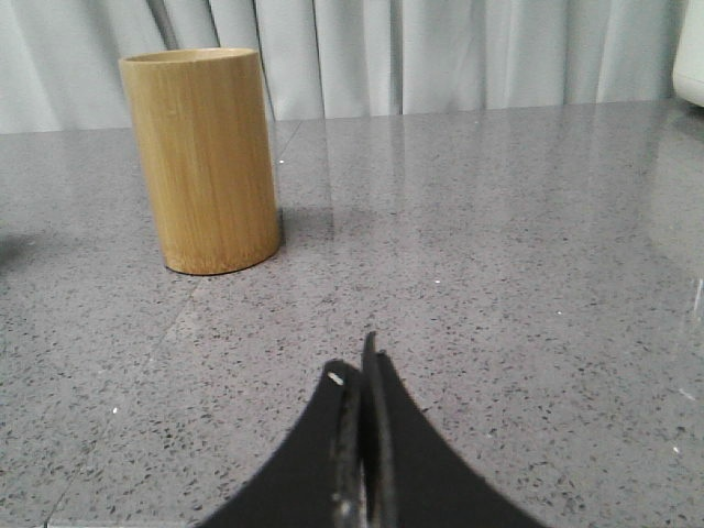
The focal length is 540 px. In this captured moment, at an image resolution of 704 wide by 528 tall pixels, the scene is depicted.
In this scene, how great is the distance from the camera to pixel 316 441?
0.265 ft

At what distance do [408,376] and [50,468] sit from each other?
14.9cm

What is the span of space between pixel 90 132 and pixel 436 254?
1.987 feet

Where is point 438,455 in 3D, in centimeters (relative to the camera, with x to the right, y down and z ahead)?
(1.3, 2.9, 7.6)

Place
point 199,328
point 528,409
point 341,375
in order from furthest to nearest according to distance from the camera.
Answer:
point 199,328
point 528,409
point 341,375

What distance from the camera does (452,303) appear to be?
0.299m

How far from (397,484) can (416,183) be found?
0.431 m

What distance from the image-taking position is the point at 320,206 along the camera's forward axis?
0.449 m

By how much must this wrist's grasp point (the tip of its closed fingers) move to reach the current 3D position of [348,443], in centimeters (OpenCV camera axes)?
(-0.3, -0.3, -3.5)

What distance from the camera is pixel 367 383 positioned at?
99mm

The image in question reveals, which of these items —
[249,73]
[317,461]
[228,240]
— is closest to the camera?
[317,461]

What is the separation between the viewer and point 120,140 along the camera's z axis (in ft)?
2.319

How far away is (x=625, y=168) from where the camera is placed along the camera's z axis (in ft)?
1.577

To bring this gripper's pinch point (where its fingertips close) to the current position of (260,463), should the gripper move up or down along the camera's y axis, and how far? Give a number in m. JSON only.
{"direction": "down", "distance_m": 0.048}

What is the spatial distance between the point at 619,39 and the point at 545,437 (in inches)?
24.95

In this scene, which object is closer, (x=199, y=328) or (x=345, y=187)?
(x=199, y=328)

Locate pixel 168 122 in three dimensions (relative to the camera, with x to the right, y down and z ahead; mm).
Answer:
(-101, -72, 305)

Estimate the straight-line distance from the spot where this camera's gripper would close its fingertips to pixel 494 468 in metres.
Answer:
0.105

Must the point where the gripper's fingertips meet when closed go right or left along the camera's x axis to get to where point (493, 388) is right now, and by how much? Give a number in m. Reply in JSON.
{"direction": "right", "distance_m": 0.059}

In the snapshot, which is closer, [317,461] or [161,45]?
[317,461]

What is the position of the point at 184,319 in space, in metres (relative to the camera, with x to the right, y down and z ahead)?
(-0.091, 0.038, 0.302)

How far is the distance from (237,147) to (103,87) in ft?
1.755

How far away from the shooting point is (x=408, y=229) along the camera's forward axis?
395mm

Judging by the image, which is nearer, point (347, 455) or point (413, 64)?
point (347, 455)

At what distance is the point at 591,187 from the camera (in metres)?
0.447

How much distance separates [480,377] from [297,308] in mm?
111

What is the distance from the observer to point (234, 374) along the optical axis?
0.839 ft
